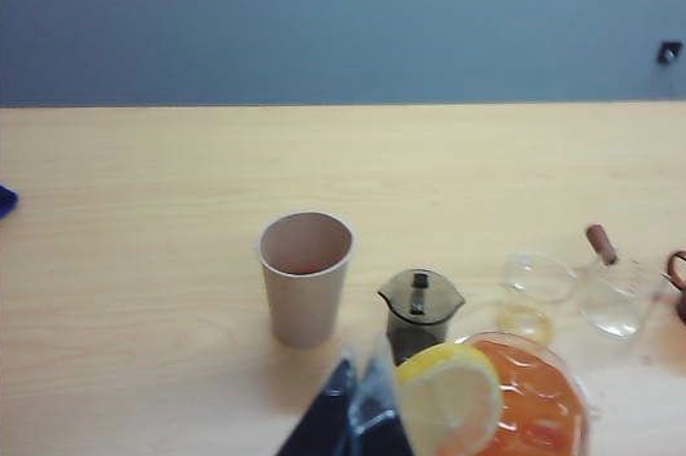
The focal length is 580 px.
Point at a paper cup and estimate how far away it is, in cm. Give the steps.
Position in the image: (303, 279)
Edge pixels: (286, 344), (312, 212)
Span in the image = √((312 − 286)² + (344 − 212)²) = 135 px
Physical span ≈ 10.8 cm
Depth = focal length × physical span / span in the image = 580 × 10.8 / 135 = 46.4 cm
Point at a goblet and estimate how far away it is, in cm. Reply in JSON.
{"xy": [537, 411], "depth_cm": 24.3}
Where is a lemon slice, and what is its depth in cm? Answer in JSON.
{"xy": [448, 401], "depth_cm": 21.7}
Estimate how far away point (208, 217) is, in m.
0.60
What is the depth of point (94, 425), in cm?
40.6
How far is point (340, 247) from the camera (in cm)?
47.6
